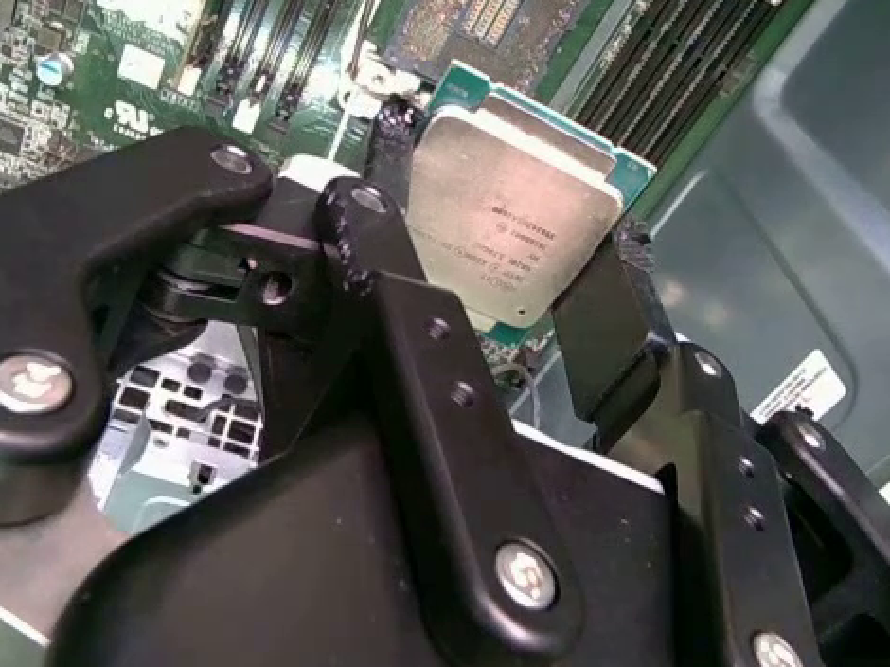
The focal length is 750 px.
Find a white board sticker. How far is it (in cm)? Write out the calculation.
Pixel: (815, 389)
Endpoints: (784, 382), (818, 417)
Size in the image = sqrt((818 - 784)^2 + (417 - 382)^2) = 49 px
True size: about 1.3 cm
Depth = focal length * true size / size in the image = 750 * 1.3 / 49 = 19.9 cm
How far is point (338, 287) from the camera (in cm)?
9.9
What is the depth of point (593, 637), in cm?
6.9
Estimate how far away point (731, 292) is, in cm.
22.7
